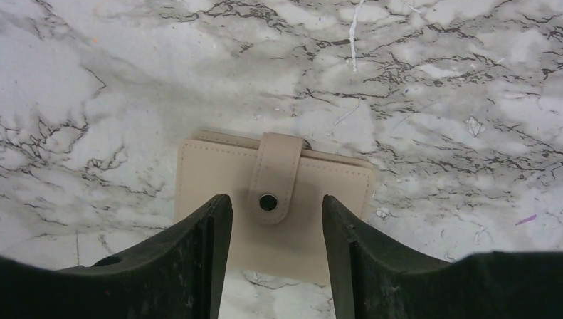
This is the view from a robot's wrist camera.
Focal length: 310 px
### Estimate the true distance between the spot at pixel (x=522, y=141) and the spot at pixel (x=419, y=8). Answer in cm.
~9.2 cm

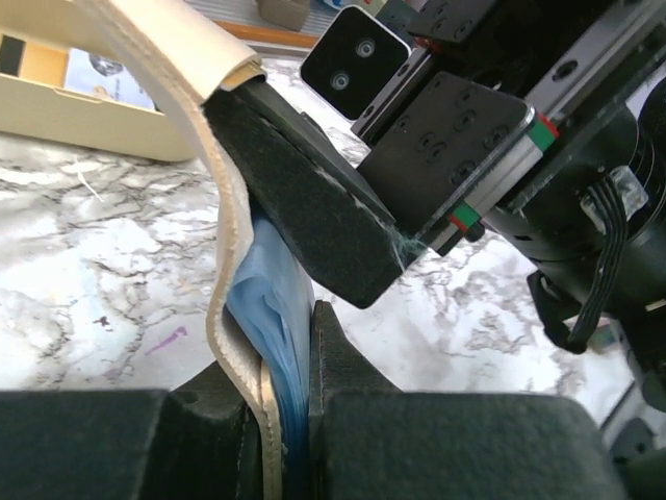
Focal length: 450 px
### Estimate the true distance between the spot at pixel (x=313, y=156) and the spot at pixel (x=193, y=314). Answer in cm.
~18.8 cm

